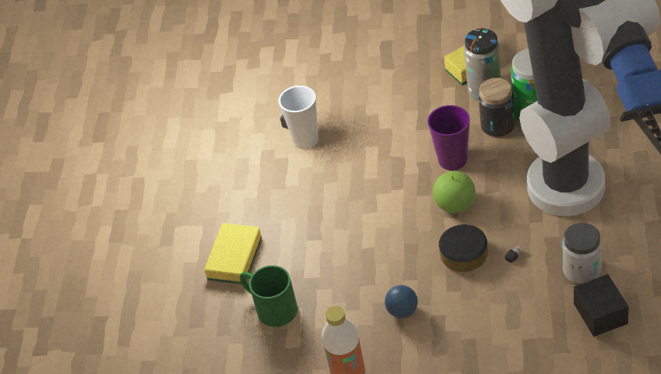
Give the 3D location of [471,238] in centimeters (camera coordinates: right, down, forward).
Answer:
(24.8, 8.9, 242.2)

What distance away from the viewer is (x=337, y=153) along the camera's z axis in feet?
8.691

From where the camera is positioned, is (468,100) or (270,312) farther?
(468,100)

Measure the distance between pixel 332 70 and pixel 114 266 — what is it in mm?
614

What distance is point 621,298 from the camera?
7.465 ft

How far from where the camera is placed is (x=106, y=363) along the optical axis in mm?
2393

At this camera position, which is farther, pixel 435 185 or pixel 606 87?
pixel 606 87

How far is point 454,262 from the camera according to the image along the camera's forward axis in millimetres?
2403

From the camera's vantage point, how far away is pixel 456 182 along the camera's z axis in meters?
2.466

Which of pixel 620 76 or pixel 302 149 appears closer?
pixel 620 76

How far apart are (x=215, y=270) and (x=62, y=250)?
32.1cm

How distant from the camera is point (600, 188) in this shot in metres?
2.460

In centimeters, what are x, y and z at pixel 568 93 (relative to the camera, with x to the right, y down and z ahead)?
(39.7, -15.5, 230.1)

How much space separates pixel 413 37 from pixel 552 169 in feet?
1.772

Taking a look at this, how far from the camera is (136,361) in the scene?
7.829ft

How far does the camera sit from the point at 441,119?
256.0 cm

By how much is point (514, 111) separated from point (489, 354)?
21.50 inches
